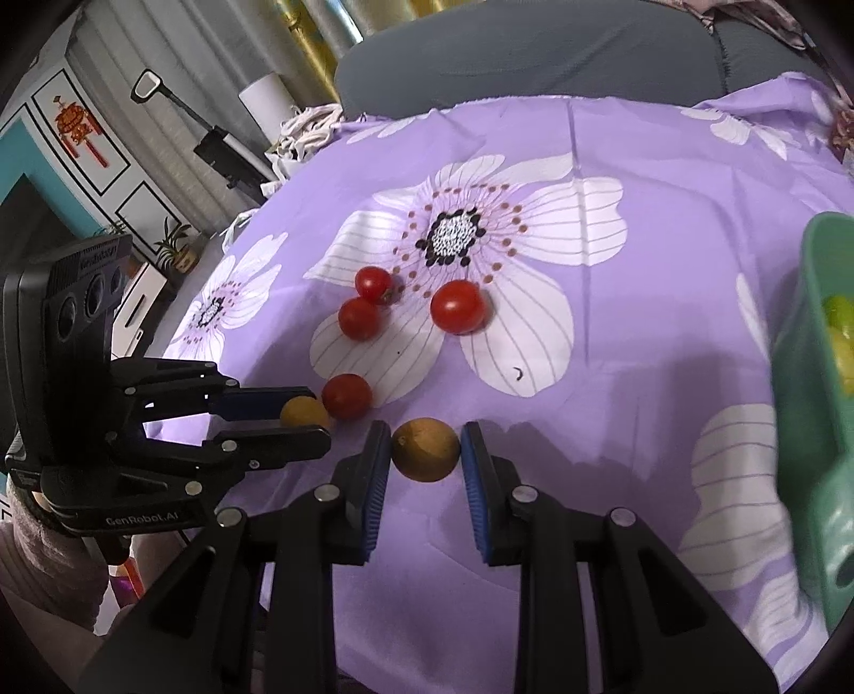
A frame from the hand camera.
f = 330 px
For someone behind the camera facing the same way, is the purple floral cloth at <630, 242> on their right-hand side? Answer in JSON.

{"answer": "yes"}

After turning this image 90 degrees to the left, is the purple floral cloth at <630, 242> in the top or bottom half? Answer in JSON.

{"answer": "top"}

